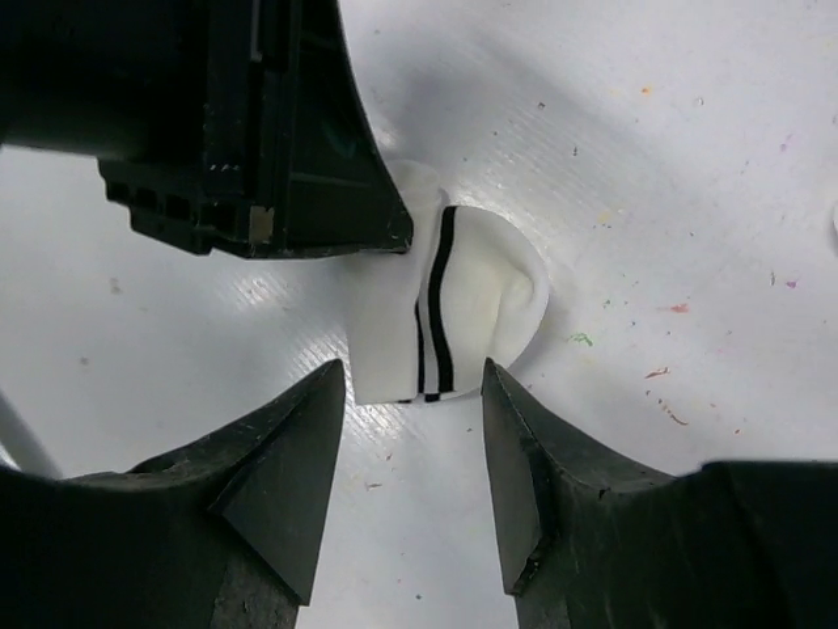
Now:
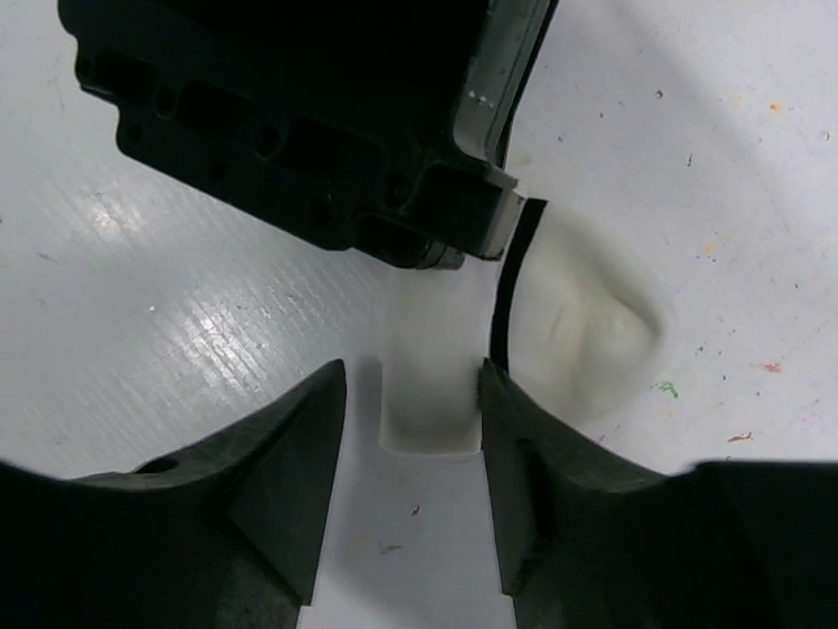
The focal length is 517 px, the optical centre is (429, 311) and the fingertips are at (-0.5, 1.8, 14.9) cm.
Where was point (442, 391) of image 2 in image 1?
[388, 360]
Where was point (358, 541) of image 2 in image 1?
[346, 483]
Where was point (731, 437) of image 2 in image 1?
[648, 373]
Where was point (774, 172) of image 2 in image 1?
[654, 143]
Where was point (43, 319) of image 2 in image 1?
[145, 350]
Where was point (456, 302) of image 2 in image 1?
[384, 292]
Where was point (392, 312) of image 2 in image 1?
[345, 309]
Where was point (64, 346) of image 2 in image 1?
[158, 367]
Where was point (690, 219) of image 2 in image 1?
[583, 197]
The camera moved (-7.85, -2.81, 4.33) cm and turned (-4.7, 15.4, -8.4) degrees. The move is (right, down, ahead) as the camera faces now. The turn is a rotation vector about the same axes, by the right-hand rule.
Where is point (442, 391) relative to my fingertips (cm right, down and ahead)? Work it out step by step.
Same point in image 1: (388, 360)
Lens distortion: small
Corrected for the turn = (388, 360) rotated by (4.7, -15.4, 8.4) degrees = (238, 302)
Disparity in x = 238 − 442 = -204 px
Pixels from centre = 238 − 429 = -191 px
Depth = (focal length × move right − pixels from centre × move ahead) / disparity = (517 × (-7.85) − (-191) × 4.33) / (-204) = (-4058.45 − (-827.03)) / (-204) = -3231.42 / (-204) = 15.8 cm
Right of the camera = (x − centre x) × depth / focal length = (442 − 429) × 15.8 / 517 = 0.4 cm
Down from the camera = (y − centre y) × depth / focal length = (391 − 311) × 15.8 / 517 = 2.4 cm
From the fingertips = (right, down, depth) − fingertips = (0.4, 2.4, 15.8) − (-0.5, 1.8, 14.9) = (0.9, 0.6, 0.9) cm
Would closing now pinch that exact spot? maybe
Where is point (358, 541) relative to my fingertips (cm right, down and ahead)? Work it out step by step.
Same point in image 1: (346, 483)
Lens distortion: small
Corrected for the turn = (346, 483) rotated by (4.7, -15.4, 8.4) degrees = (174, 425)
Disparity in x = 174 − 358 = -184 px
Pixels from centre = 174 − 429 = -255 px
Depth = (focal length × move right − pixels from centre × move ahead) / disparity = (517 × (-7.85) − (-255) × 4.33) / (-184) = (-4058.45 − (-1104.15)) / (-184) = -2954.3 / (-184) = 16.1 cm
Right of the camera = (x − centre x) × depth / focal length = (358 − 429) × 16.1 / 517 = -2.2 cm
Down from the camera = (y − centre y) × depth / focal length = (541 − 311) × 16.1 / 517 = 7.2 cm
From the fingertips = (right, down, depth) − fingertips = (-2.2, 7.2, 16.1) − (-0.5, 1.8, 14.9) = (-1.7, 5.4, 1.2) cm
Would closing now pinch that exact spot? no
